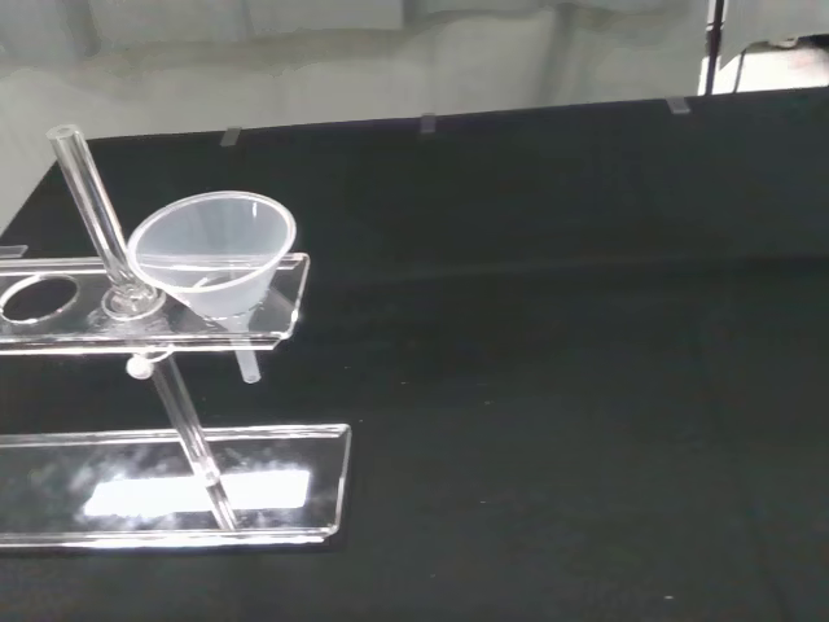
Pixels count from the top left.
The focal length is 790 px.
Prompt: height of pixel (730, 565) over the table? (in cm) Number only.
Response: 0.0

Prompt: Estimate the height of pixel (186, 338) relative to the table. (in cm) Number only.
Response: 17.9

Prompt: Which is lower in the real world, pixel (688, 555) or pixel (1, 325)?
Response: pixel (688, 555)

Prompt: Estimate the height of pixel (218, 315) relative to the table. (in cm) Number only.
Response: 18.3

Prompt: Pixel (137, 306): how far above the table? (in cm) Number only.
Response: 18.0

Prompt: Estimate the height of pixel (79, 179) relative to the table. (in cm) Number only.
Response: 26.1

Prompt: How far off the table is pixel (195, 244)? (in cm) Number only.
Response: 19.9

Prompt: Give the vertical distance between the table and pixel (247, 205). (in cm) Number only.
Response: 21.7

